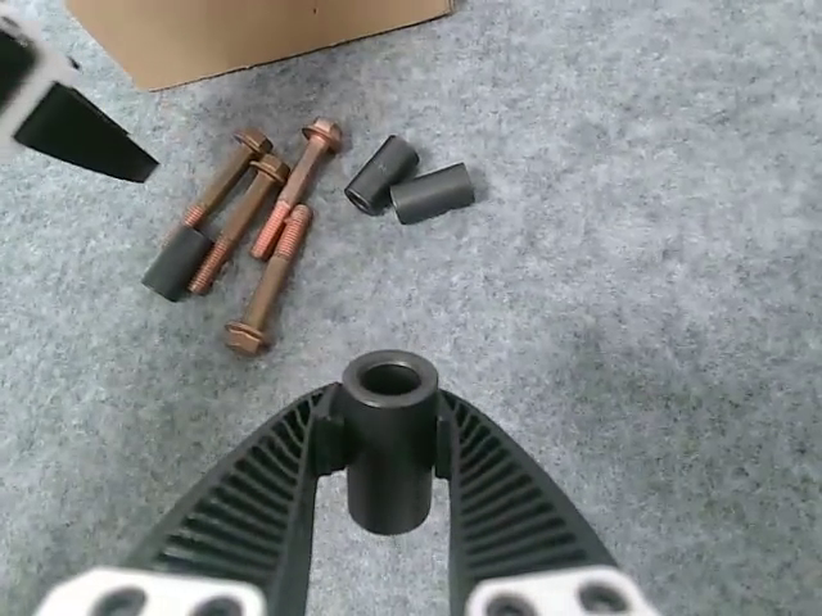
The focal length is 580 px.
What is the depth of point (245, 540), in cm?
8.5
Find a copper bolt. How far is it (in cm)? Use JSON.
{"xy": [247, 339], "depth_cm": 24.1}
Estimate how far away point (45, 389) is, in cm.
27.5
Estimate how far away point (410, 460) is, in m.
0.120
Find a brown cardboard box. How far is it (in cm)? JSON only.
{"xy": [167, 44], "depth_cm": 30.7}
